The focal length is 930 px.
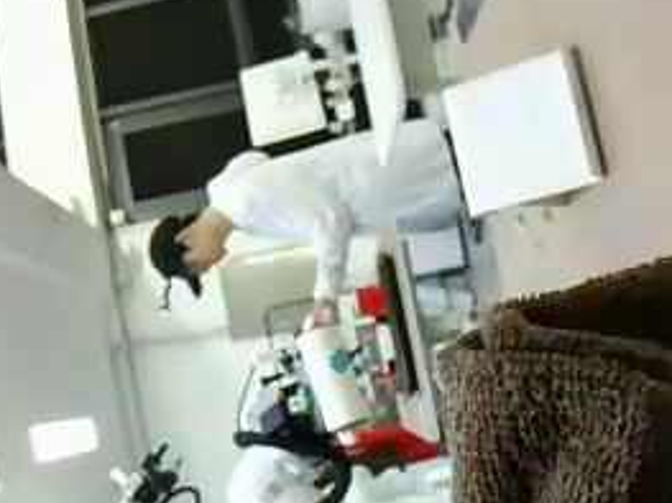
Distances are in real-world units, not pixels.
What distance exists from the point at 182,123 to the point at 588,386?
21.517ft

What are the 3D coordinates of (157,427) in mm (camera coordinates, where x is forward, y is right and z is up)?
(6130, -1213, -1169)

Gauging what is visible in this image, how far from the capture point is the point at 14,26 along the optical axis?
6000 mm

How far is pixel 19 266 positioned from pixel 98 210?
161.1 centimetres

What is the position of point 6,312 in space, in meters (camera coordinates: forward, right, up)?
(4.228, -1.558, -0.254)

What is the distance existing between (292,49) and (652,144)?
20.028 ft

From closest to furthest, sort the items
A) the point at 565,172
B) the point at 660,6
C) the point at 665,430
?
the point at 665,430, the point at 660,6, the point at 565,172

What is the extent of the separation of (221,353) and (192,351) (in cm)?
19.4

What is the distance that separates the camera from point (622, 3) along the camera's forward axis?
579mm

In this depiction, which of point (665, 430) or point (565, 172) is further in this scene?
point (565, 172)

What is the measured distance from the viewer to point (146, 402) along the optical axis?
20.189ft

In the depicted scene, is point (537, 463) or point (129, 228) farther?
point (129, 228)

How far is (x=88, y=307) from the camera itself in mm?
5707

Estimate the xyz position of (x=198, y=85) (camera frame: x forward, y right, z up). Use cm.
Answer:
(649.7, -96.3, 119.0)

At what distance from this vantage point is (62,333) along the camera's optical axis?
5045 millimetres

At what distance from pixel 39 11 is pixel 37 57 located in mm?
333

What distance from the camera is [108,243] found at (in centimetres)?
628.3

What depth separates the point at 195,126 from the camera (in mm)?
6523

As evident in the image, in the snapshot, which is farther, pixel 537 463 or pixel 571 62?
pixel 571 62

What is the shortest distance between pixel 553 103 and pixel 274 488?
66.4 centimetres

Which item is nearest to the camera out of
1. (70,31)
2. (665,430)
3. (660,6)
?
(665,430)

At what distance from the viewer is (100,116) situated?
644.5cm

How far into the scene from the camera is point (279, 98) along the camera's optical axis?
5.396 m
